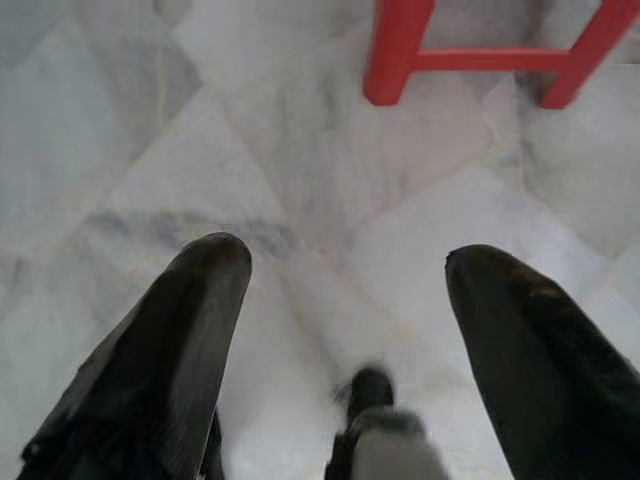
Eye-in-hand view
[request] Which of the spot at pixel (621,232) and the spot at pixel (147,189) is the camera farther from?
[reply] the spot at pixel (147,189)
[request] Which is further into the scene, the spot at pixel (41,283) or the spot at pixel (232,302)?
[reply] the spot at pixel (41,283)
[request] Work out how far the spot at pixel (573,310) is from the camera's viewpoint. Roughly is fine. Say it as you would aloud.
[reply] seven centimetres
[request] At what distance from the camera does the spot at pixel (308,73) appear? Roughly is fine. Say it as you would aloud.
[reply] seventy-one centimetres
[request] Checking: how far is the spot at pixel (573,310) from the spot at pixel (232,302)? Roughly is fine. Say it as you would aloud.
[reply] seven centimetres
